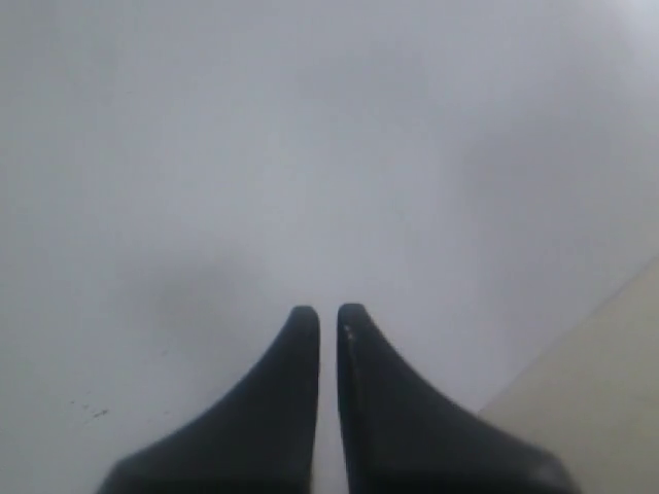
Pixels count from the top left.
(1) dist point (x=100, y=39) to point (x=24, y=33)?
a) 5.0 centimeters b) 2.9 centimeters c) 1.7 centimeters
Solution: b) 2.9 centimeters
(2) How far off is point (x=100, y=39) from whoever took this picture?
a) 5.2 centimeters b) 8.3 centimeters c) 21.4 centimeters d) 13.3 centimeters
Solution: c) 21.4 centimeters
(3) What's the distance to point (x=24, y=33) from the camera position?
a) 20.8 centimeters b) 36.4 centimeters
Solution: a) 20.8 centimeters
